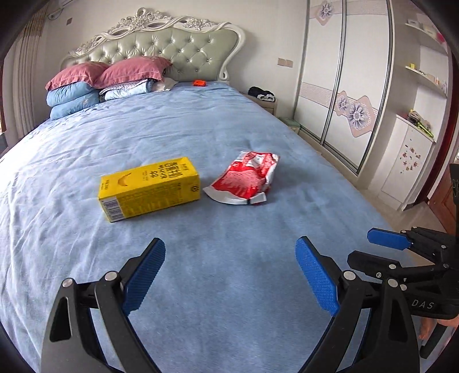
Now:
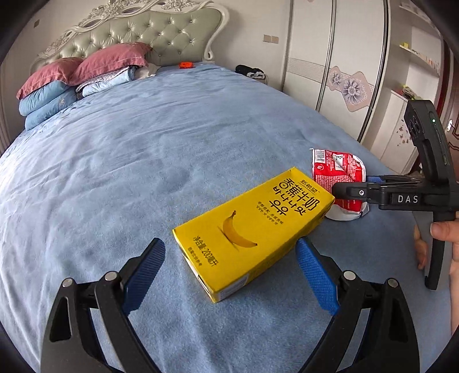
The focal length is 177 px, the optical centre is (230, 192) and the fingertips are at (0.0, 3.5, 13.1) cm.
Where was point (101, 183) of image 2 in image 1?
[93, 164]
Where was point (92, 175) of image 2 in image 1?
[90, 159]
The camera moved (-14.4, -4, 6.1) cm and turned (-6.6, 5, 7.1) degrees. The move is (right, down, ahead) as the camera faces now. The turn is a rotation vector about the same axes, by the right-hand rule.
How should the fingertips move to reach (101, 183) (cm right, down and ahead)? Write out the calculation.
Same point in image 1: (93, 164)
Lens distortion: too large to triangulate
Depth by eye ≈ 19.1 cm
Right of the camera ≈ -17.2 cm
Down from the camera ≈ -1.1 cm
Offset = (right, down, depth) - fingertips = (-17.2, -1.1, 19.1) - (0.0, 3.5, 13.1) = (-17.2, -4.6, 6.0) cm
Between the fingers? no
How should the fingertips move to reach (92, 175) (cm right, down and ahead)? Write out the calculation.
Same point in image 1: (90, 159)
Lens distortion: too large to triangulate
Depth by eye ≈ 20.3 cm
Right of the camera ≈ -20.5 cm
Down from the camera ≈ -2.4 cm
Offset = (right, down, depth) - fingertips = (-20.5, -2.4, 20.3) - (0.0, 3.5, 13.1) = (-20.5, -5.9, 7.2) cm
Between the fingers? no
